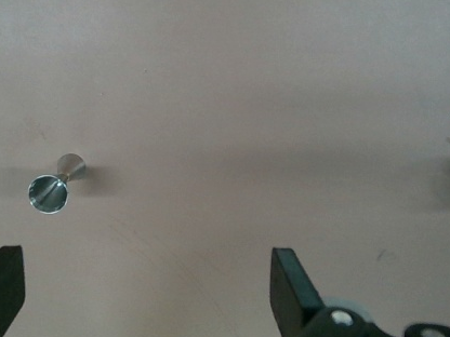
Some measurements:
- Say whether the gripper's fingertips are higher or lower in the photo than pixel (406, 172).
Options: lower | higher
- lower
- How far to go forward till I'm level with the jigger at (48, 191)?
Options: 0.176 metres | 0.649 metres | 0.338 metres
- 0.338 metres
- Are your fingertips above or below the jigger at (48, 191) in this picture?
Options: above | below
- below
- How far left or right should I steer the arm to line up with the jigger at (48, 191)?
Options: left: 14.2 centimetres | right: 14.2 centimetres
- left: 14.2 centimetres
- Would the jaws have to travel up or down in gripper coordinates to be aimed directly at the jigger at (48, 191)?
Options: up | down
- down
